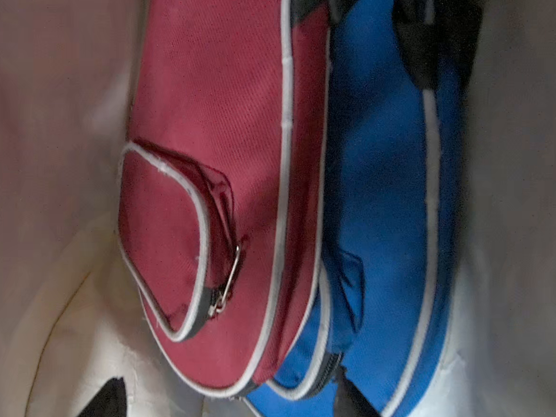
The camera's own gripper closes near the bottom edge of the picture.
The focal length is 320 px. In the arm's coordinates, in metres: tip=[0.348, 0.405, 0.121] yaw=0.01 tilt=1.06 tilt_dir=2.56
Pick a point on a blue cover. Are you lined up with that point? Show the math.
Blue cover: pixel (379, 241)
Going straight down, the gripper lands at: (368, 357)
Gap right in the image ≈ 0.004 m
Gap up in the image ≈ 0.044 m
Image right, in the arm's axes = (cos(yaw), sin(yaw)) = (cos(0.01), sin(0.01)) = (1.000, 0.010)
Image up, in the arm's axes = (-sin(yaw), cos(yaw)) = (-0.010, 1.000)
Move = gap right × image right + gap up × image up = 0.004 × (1.000, 0.010) + 0.044 × (-0.010, 1.000) = (0.004, 0.044) m
New position = tip + move = (0.348, 0.405) + (0.004, 0.044) = (0.352, 0.449) m
Length of the move = √(0.004² + 0.044²) = 0.044 m
Lined up (within 0.02 m)? 0.044 ≥ 0.02, so no
